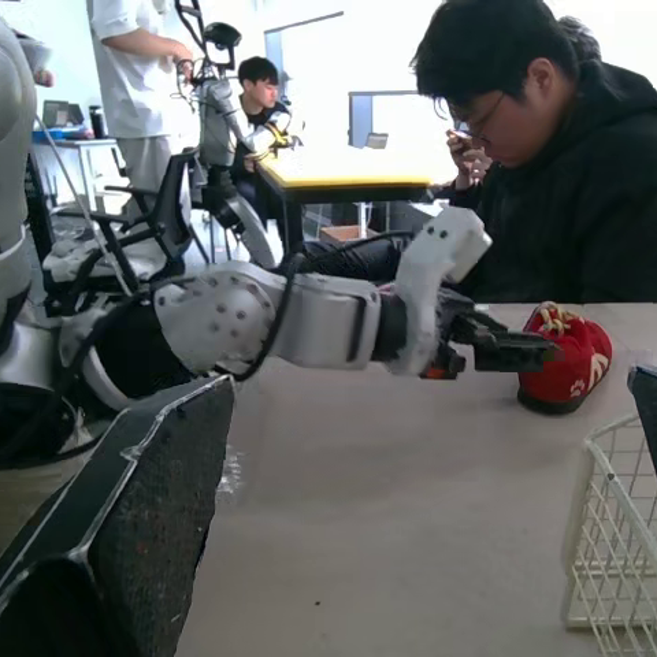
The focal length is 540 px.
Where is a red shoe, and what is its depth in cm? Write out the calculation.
Position in the image: (556, 390)
Endpoints: (537, 411), (580, 318)
Apparent size = √((580 − 537)² + (411 − 318)²) = 102 px
Real size ≈ 8.7 cm
Distance = focal length × real size / apparent size = 540 × 8.7 / 102 = 46.1 cm
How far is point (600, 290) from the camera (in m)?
0.779
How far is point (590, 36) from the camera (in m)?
0.865
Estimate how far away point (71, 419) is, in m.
0.286
